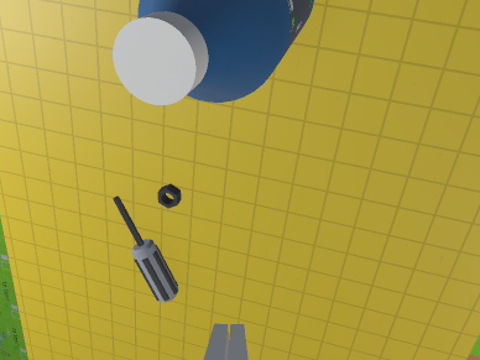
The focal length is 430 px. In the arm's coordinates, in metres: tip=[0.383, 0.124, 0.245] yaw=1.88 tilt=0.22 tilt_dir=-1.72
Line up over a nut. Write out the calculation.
Nut: pixel (166, 199)
Spot straight below the gripper: (313, 86)
Error right in the image ≈ -0.133 m
Error up in the image ≈ -0.119 m
Image right, in the arm's axes = (cos(yaw), sin(yaw)) = (cos(1.88), sin(1.88)) = (-0.304, 0.953)
Image up, in the arm's axes = (-sin(yaw), cos(yaw)) = (-0.953, -0.304)
Move = error right × image right + error up × image up = -0.133 × (-0.304, 0.953) + (-0.119) × (-0.953, -0.304) = (0.154, -0.091) m
Goal = tip + move = (0.383, 0.124) + (0.154, -0.091) = (0.537, 0.033) m
Distance to move = √(0.154² + (-0.091)²) = 0.179 m
Already lined up (within 0.02 m)? 0.179 ≥ 0.02, so no
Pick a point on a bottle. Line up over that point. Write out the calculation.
Bottle: pixel (227, 16)
Spot straight below the gripper: (313, 86)
Error right in the image ≈ -0.020 m
Error up in the image ≈ 0.078 m
Image right, in the arm's axes = (cos(yaw), sin(yaw)) = (cos(1.88), sin(1.88)) = (-0.304, 0.953)
Image up, in the arm's axes = (-sin(yaw), cos(yaw)) = (-0.953, -0.304)
Move = error right × image right + error up × image up = -0.020 × (-0.304, 0.953) + 0.078 × (-0.953, -0.304) = (-0.068, -0.043) m
Goal = tip + move = (0.383, 0.124) + (-0.068, -0.043) = (0.315, 0.081) m
Distance to move = √((-0.068)² + (-0.043)²) = 0.080 m
Already lined up (within 0.02 m)? 0.080 ≥ 0.02, so no
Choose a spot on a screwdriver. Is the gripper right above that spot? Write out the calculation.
Screwdriver: pixel (150, 261)
Spot straight below the gripper: (313, 86)
Error right in the image ≈ -0.149 m
Error up in the image ≈ -0.183 m
Image right, in the arm's axes = (cos(yaw), sin(yaw)) = (cos(1.88), sin(1.88)) = (-0.304, 0.953)
Image up, in the arm's axes = (-sin(yaw), cos(yaw)) = (-0.953, -0.304)
Move = error right × image right + error up × image up = -0.149 × (-0.304, 0.953) + (-0.183) × (-0.953, -0.304) = (0.220, -0.086) m
Goal = tip + move = (0.383, 0.124) + (0.220, -0.086) = (0.603, 0.038) m
Distance to move = √(0.220² + (-0.086)²) = 0.236 m
Lined up (within 0.02 m)? 0.236 ≥ 0.02, so no
